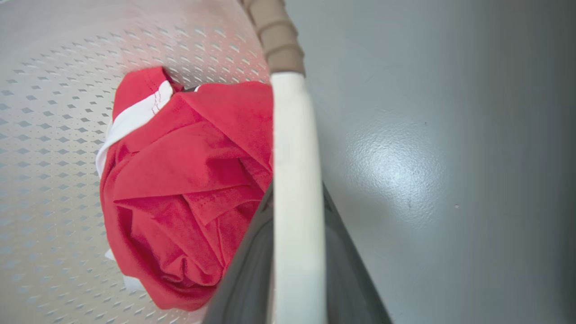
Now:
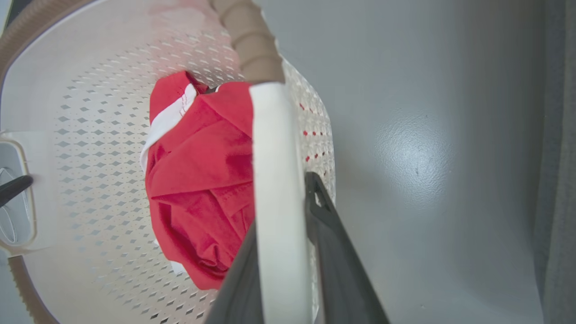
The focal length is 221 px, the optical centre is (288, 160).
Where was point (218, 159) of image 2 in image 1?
moved
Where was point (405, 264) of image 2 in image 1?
out of view
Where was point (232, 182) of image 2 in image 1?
moved
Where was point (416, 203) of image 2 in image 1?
[405, 248]
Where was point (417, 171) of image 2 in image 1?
[408, 202]
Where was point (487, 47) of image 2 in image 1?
[510, 29]
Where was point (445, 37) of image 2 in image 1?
[454, 12]
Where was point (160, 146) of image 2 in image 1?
moved
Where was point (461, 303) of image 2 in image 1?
out of view
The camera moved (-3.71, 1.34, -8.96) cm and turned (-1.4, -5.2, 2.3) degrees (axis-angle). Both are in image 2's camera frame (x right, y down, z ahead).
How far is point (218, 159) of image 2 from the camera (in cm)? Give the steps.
Match in image 1: it moved, so can't triangulate
Depth ~ 14.6 cm
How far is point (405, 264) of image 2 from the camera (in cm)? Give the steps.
Match in image 1: out of view, so can't triangulate
Depth ~ 27.0 cm
